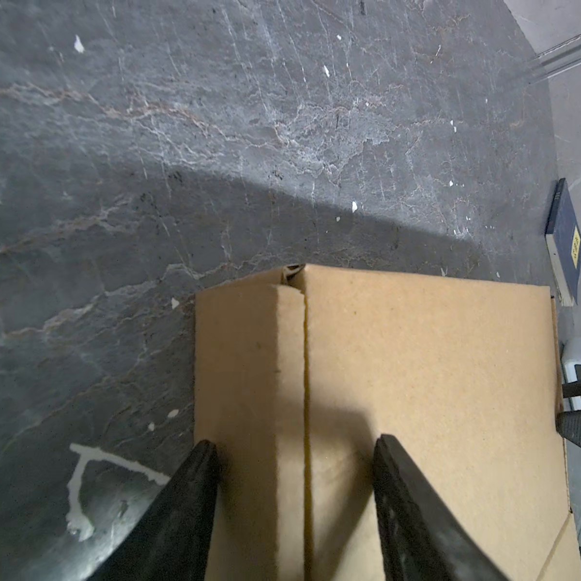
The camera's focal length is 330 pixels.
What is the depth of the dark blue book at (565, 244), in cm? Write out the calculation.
True size ≈ 16.2 cm
Opposite edges: (554, 195), (577, 295)
Apparent size = √((577 - 554)² + (295 - 195)²) = 103 px
Depth = focal length · true size / apparent size = 330 · 16.2 / 103 = 51.9 cm
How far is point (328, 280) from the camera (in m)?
0.09
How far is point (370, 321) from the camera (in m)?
0.10
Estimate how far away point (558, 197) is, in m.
0.55
